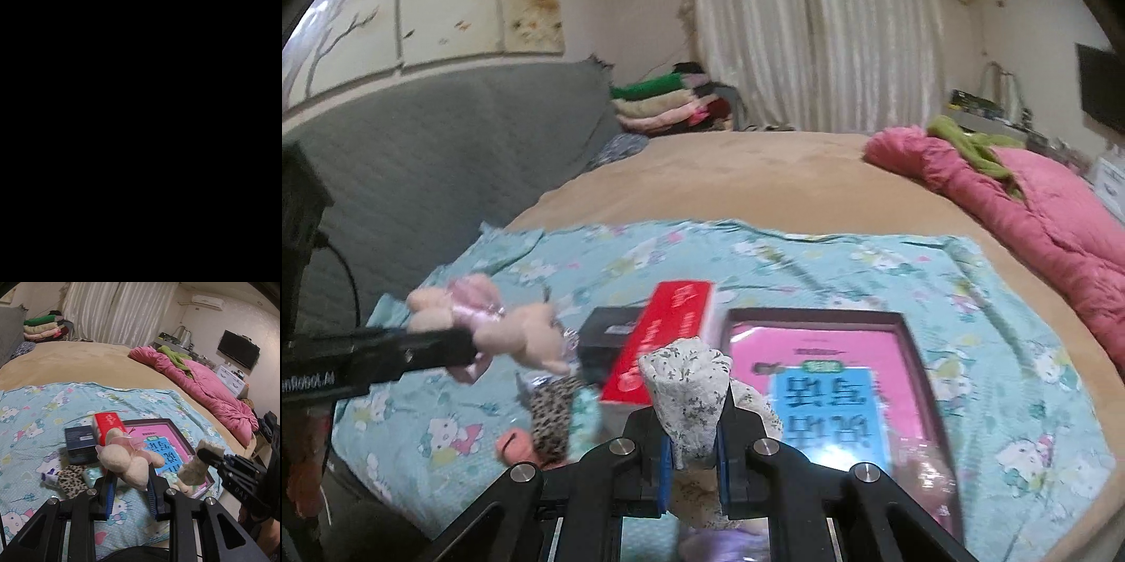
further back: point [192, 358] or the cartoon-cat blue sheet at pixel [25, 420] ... point [192, 358]
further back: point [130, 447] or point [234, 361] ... point [234, 361]
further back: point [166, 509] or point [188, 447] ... point [188, 447]
